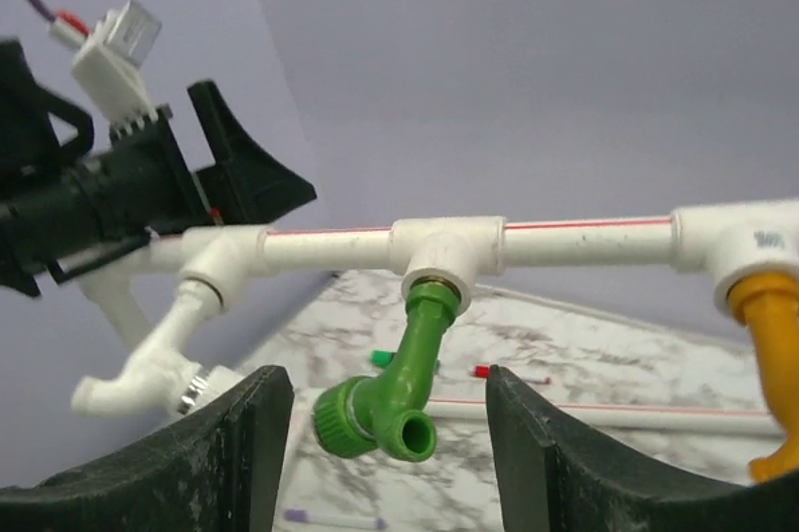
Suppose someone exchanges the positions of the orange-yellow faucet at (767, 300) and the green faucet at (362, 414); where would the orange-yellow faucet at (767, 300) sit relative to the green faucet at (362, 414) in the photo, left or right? left
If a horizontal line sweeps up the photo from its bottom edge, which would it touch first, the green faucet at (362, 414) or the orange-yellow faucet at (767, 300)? the green faucet
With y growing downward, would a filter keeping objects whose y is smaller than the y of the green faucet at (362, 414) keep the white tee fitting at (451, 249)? yes
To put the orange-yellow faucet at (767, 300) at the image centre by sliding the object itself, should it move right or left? left
